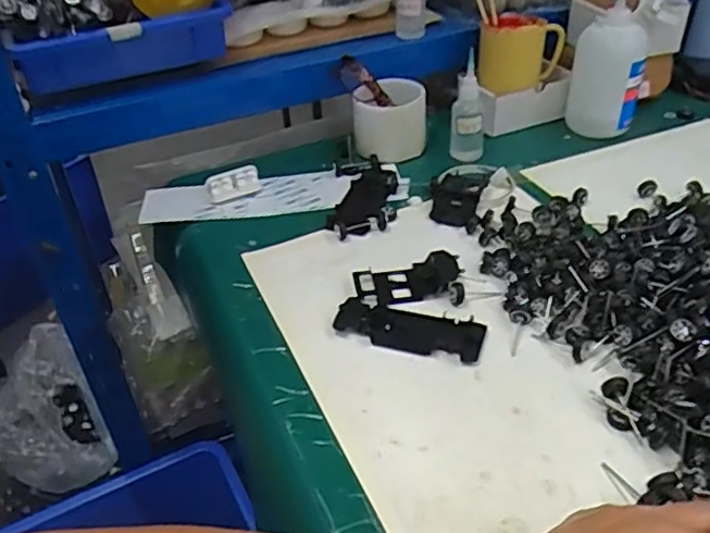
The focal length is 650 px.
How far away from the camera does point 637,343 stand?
1.666ft

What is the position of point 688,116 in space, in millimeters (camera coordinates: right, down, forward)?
(426, -191, 842)

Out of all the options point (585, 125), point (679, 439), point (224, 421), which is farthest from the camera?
point (224, 421)

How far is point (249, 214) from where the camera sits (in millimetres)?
735

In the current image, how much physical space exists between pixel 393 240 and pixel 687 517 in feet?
1.252

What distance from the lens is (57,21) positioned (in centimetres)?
76.4

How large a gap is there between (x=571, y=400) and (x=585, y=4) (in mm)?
606

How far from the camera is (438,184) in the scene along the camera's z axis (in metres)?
0.728

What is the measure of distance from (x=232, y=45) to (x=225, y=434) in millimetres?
637

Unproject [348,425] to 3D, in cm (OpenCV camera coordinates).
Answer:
(-0.5, 11.8, 48.5)

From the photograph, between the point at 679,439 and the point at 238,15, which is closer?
the point at 679,439

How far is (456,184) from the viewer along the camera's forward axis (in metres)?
0.718

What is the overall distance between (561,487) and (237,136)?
82.3 cm

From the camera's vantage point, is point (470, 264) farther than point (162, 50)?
No

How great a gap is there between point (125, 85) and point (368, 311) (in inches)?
16.14

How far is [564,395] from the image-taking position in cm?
49.3

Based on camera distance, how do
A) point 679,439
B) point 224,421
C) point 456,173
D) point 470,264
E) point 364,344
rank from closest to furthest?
1. point 679,439
2. point 364,344
3. point 470,264
4. point 456,173
5. point 224,421

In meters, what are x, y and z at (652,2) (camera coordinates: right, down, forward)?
(0.362, -0.321, 0.802)

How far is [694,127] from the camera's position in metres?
0.815

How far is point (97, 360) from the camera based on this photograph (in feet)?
3.178

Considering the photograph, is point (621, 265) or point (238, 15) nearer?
point (621, 265)

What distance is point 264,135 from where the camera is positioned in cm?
113.9

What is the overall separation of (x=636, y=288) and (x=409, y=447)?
0.234 metres
